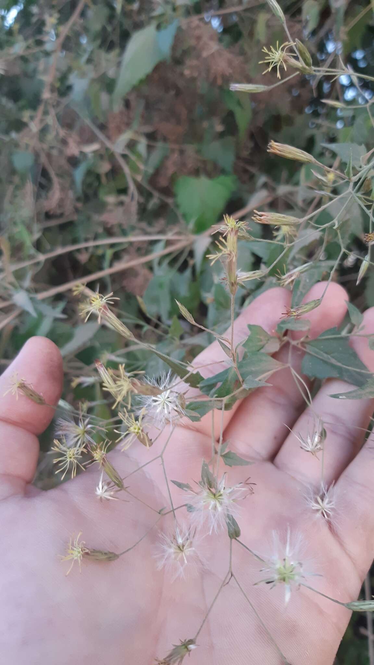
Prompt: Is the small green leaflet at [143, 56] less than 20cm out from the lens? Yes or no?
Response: No.

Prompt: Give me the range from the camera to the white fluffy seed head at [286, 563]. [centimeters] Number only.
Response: 18.6

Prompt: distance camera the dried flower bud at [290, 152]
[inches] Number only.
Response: 8.0

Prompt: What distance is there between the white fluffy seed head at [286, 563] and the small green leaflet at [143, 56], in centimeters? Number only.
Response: 24.0

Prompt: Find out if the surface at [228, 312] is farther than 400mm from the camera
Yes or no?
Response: No.

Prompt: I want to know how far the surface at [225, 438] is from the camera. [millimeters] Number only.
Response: 279

